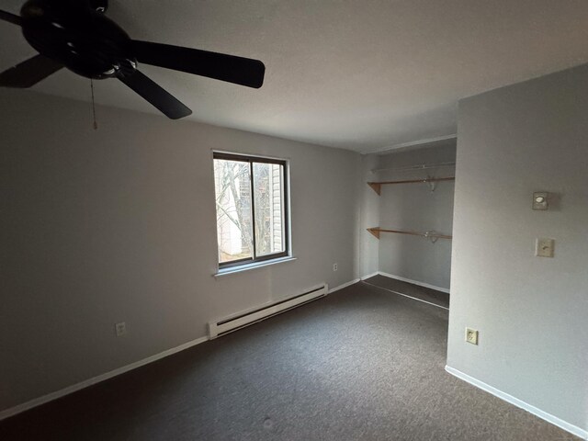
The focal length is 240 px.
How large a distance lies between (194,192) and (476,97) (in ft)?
7.98

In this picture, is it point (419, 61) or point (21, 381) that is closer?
point (419, 61)

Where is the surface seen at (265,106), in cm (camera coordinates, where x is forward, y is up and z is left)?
(194, 92, 22)

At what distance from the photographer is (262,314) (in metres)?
2.83

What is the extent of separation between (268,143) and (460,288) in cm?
236

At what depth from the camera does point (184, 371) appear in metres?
2.03

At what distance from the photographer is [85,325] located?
1.85 meters

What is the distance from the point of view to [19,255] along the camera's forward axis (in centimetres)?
161

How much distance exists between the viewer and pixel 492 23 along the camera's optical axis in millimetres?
1026

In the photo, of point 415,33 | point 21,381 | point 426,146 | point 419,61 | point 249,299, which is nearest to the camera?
point 415,33

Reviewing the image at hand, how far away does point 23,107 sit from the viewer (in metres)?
1.59

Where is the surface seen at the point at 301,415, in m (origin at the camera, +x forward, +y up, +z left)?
(1.60, -1.29, -0.05)

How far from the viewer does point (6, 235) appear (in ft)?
5.13

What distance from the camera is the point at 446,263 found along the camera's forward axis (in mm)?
3588

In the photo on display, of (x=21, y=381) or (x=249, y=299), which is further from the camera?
(x=249, y=299)

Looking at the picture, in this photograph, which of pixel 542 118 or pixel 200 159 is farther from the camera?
pixel 200 159

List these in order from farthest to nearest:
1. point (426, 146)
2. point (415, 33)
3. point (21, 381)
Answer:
point (426, 146)
point (21, 381)
point (415, 33)

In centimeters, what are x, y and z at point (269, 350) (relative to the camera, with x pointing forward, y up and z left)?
(229, -123, 23)

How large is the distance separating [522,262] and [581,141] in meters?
0.77

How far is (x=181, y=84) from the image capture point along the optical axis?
1.56 meters

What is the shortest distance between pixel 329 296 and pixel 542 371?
2267mm

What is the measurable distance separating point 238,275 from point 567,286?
2.57 metres

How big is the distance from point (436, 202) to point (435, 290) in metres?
1.34
